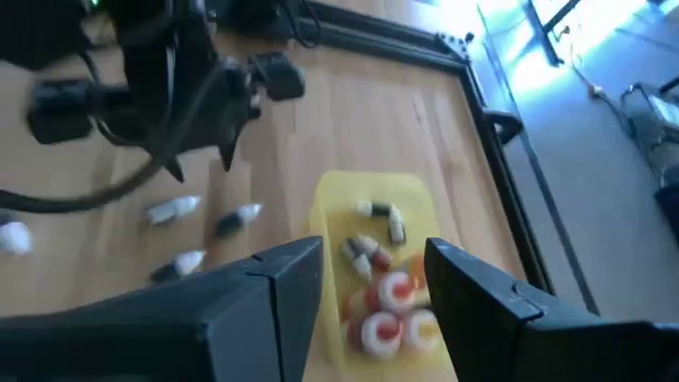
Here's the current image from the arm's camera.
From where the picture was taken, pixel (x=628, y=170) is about 233.8 centimeters away.
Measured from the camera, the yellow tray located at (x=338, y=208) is 40.4 centimeters away.
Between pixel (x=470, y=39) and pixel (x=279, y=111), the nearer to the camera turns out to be pixel (x=279, y=111).
